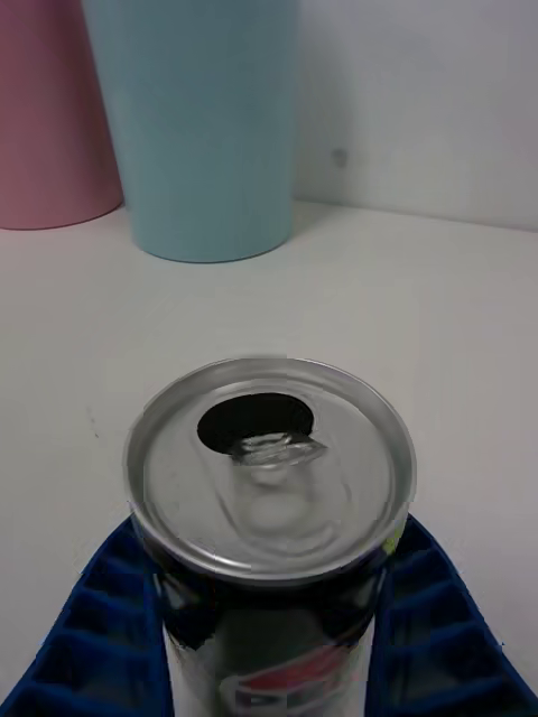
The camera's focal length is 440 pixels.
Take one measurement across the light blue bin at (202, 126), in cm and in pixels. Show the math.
True size ≈ 14.0 cm
Opposite edges: (111, 131), (294, 131)
Size in the image = 294 - 111 = 183 px
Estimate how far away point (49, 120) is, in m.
0.378
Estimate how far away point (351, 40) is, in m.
0.388
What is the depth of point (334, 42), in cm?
39.3
